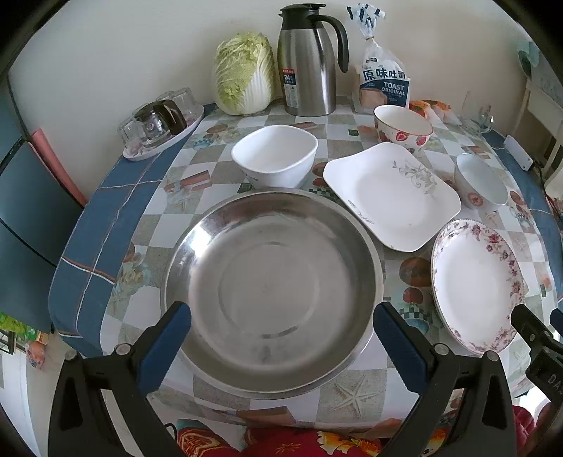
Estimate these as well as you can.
Q1. From where this photo was taken, how far away is the point at (422,172) in cm? Just the number.
A1. 27.2

Q2. Tell me how far into the scene the point at (349,220) sits, measured from the camera. (Unit: cm) Just the number.
A2. 22.7

Q3. Quick one: depth of the point at (364,391) in cm? Just the number.
A3. 16.1

Q4. Tell me the distance from the viewpoint to the point at (327,350). (Unit: cm) Just the number.
A4. 18.8

Q5. What's the length of the vector from the point at (327,350) to the point at (349,220) in cm? Just the number.
A5. 13.9

Q6. Could you estimate how far the point at (255,174) is from the camera in cm? Just the number.
A6. 25.6

